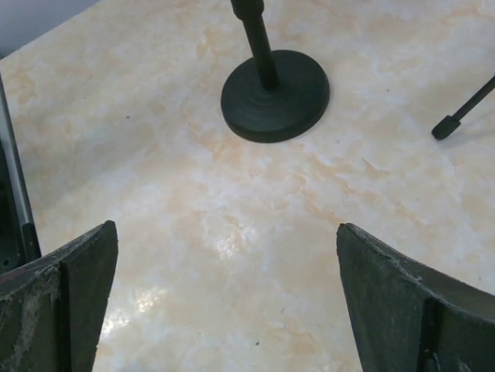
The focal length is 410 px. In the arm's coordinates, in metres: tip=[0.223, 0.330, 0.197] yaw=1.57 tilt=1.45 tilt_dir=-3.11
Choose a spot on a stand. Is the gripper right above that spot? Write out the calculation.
Stand: pixel (274, 94)
Spot straight below the gripper: (292, 336)
Offset right in the image ≈ 0.004 m
Offset up in the image ≈ 0.220 m
Image right, in the arm's axes = (cos(yaw), sin(yaw)) = (cos(1.57), sin(1.57)) = (0.001, 1.000)
Image up, in the arm's axes = (-sin(yaw), cos(yaw)) = (-1.000, 0.001)
Move = offset right · image right + offset up · image up = 0.004 · (0.001, 1.000) + 0.220 · (-1.000, 0.001) = (-0.220, 0.004) m
Goal = tip + move = (0.223, 0.330) + (-0.220, 0.004) = (0.003, 0.334) m
Length of the move = √((-0.220)² + 0.004²) = 0.220 m
Lined up (within 0.02 m)? 0.220 ≥ 0.02, so no
